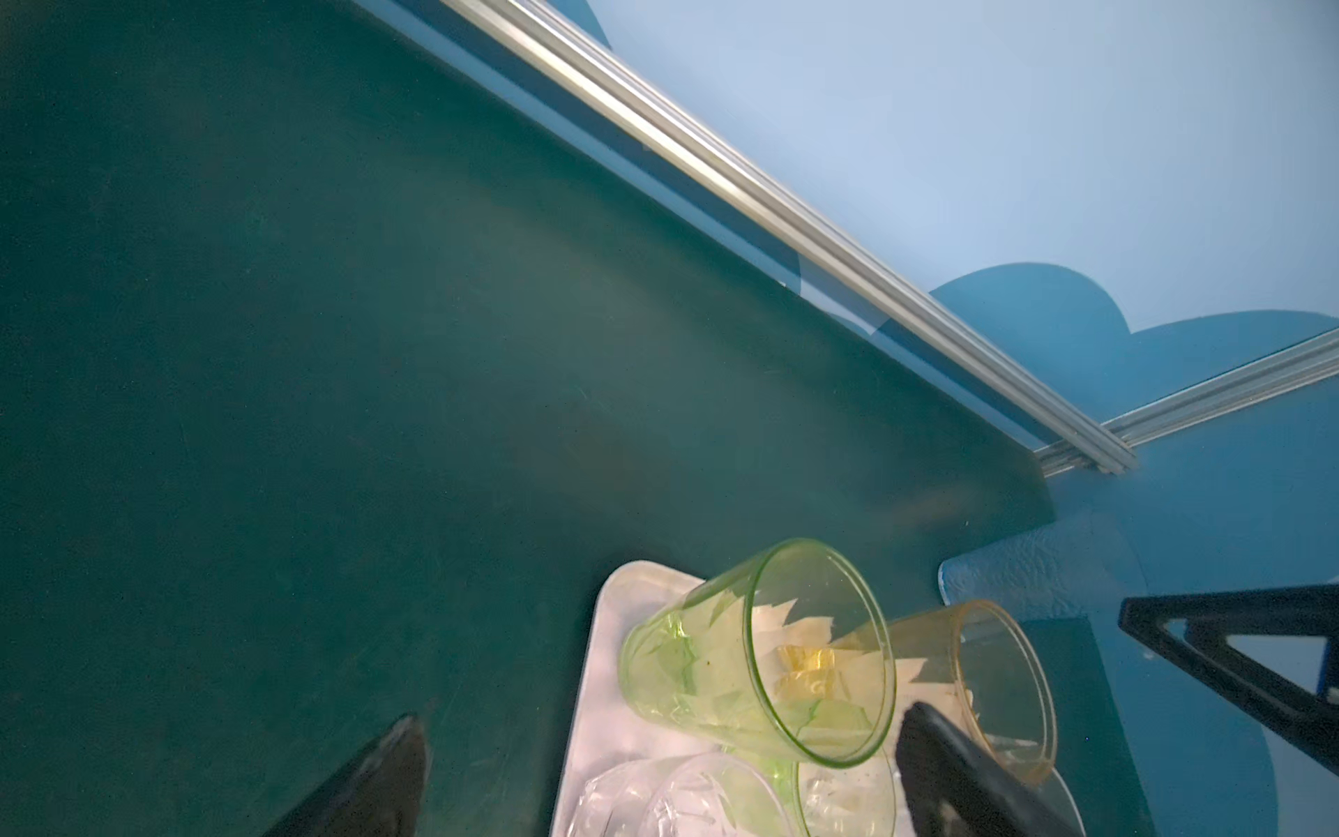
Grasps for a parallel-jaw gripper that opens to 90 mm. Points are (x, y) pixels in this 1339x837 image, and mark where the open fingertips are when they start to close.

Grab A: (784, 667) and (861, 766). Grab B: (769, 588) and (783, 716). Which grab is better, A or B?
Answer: A

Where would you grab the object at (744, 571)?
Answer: [[759, 542], [794, 776]]

